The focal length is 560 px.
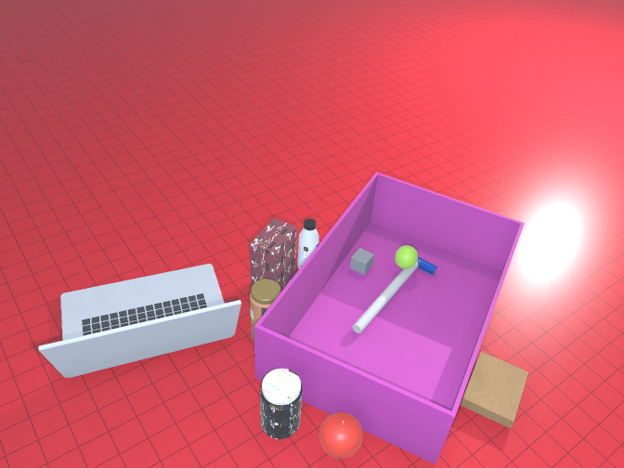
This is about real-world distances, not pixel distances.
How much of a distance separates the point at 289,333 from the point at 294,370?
17.2cm

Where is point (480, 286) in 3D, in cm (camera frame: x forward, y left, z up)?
(140.8, -43.3, -13.5)

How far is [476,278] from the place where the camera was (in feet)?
4.693

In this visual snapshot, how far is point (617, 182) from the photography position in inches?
71.13

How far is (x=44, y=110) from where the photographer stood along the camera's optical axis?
192.7 cm

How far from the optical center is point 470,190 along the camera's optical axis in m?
1.724

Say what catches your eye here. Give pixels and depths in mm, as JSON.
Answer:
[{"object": "laptop", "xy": [136, 308], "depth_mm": 1291}, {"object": "bottle", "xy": [307, 240], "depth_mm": 1352}, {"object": "box", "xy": [274, 253], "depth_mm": 1219}, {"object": "cube", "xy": [361, 261], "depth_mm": 1395}]

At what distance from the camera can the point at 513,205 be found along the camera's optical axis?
1678mm

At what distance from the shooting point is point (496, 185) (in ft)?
5.756

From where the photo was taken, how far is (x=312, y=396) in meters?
1.117

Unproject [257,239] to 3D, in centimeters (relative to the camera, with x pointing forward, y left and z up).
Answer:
(124.6, 11.9, -1.1)

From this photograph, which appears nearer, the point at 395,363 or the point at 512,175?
the point at 395,363

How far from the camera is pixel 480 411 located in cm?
112.9

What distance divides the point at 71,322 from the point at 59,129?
0.844 m

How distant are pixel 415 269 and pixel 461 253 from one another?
146 millimetres

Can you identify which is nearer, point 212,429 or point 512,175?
point 212,429

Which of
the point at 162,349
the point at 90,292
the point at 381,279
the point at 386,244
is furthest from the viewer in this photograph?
the point at 386,244

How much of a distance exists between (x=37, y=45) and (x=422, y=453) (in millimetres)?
2137
